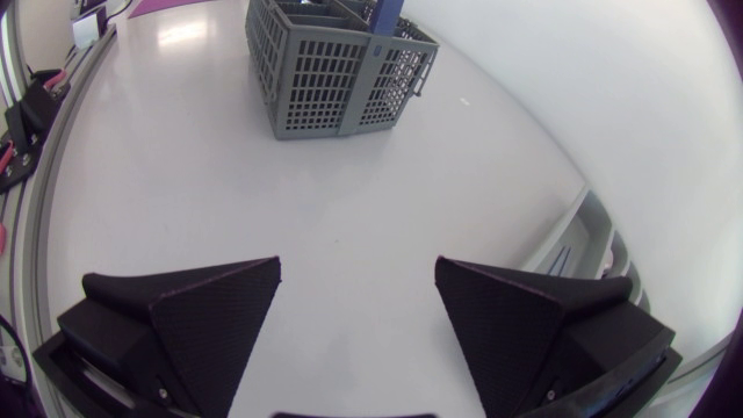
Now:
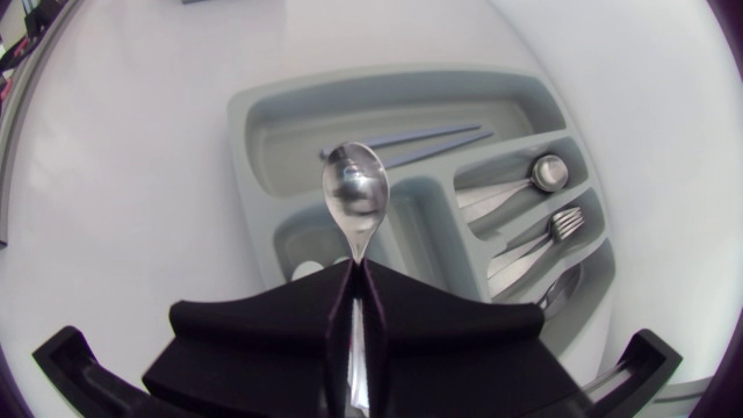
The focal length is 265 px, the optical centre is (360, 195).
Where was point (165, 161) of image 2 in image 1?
[404, 386]
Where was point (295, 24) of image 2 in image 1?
[433, 186]
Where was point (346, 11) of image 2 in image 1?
[455, 156]
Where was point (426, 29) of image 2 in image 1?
[506, 159]
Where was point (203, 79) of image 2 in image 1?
[392, 280]
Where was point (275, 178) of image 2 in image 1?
hidden
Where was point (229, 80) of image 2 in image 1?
[420, 277]
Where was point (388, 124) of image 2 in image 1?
hidden
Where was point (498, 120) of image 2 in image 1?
[569, 233]
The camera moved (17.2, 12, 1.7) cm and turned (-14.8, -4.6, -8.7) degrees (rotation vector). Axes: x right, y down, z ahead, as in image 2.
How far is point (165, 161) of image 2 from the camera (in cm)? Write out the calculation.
In image 1: (404, 386)
Lens distortion: too large to triangulate
Estimated depth ≈ 15.7 cm
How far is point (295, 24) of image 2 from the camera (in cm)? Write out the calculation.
In image 1: (433, 186)
Lens distortion: too large to triangulate
Estimated depth ≈ 23.4 cm
